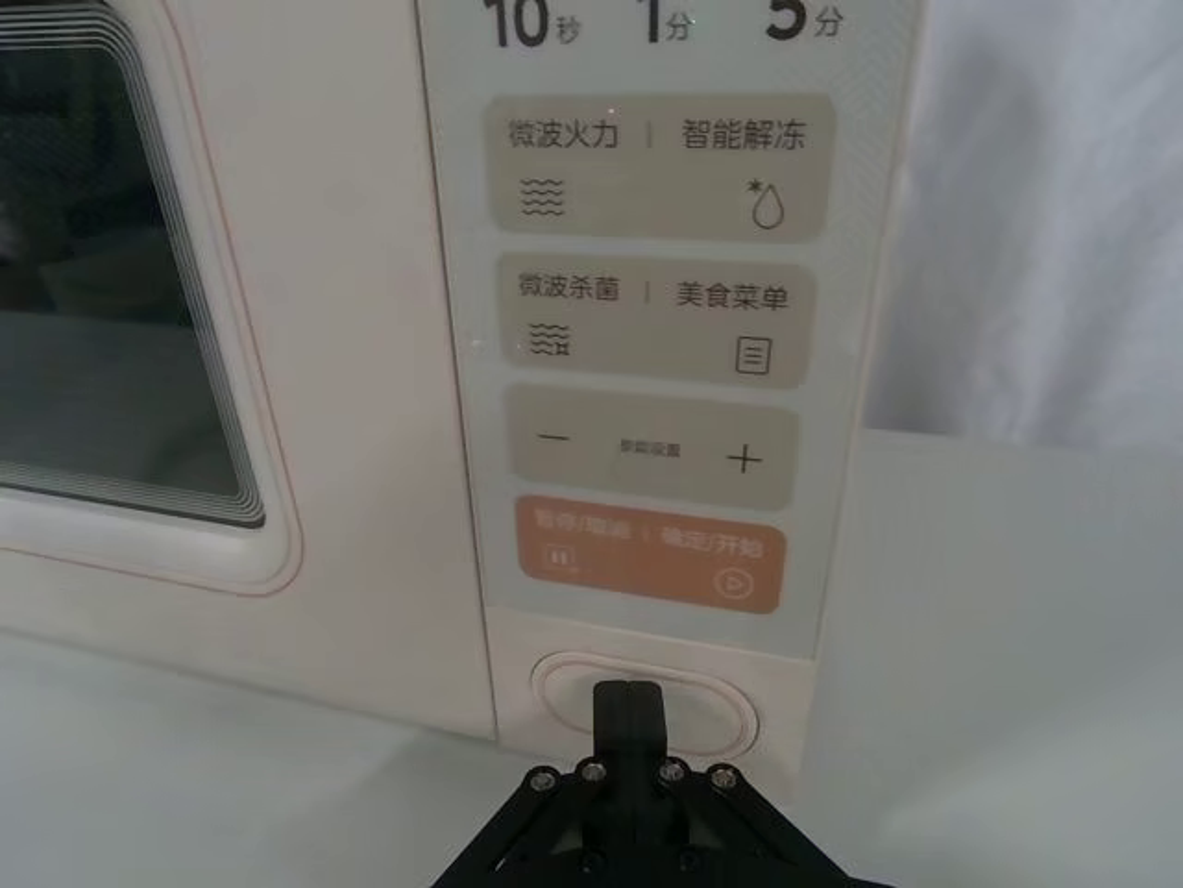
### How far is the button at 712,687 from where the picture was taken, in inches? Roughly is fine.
About 7 in

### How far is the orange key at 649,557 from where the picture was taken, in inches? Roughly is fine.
About 6 in

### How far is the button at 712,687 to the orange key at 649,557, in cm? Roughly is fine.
About 4 cm

